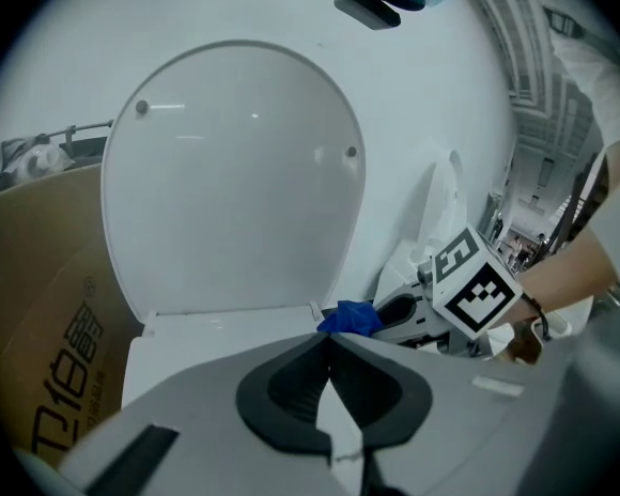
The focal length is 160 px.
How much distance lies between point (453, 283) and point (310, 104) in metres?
0.261

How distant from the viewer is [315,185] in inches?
8.80

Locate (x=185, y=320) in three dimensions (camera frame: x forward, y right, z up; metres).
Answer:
(0.216, -0.205, -0.115)

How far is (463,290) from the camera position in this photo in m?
0.097

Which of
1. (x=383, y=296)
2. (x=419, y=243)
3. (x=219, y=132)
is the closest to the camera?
(x=219, y=132)

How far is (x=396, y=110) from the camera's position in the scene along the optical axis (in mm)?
432

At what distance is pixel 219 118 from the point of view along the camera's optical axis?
14.5 cm

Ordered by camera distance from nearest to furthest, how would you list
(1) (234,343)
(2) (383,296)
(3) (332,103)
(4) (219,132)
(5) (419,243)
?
(4) (219,132) < (3) (332,103) < (1) (234,343) < (5) (419,243) < (2) (383,296)

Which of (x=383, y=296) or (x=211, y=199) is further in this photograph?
(x=383, y=296)

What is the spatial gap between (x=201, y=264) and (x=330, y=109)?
282mm

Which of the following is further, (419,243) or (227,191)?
(419,243)

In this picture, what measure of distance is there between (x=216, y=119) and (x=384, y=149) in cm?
54.9

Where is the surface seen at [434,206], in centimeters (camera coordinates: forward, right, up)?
(52.0, 48.3, 16.6)

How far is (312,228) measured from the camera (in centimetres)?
24.9

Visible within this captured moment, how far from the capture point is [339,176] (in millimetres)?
230

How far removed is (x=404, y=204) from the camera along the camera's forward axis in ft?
2.152

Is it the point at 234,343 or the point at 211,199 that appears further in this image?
the point at 234,343

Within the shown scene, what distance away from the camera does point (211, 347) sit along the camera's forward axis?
0.203 metres

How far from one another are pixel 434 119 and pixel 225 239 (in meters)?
0.925

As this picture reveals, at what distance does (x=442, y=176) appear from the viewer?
512mm

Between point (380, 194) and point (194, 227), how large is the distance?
60.2cm

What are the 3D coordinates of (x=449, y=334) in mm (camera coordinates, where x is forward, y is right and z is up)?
(112, 134, -83)

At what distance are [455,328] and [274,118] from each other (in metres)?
0.304
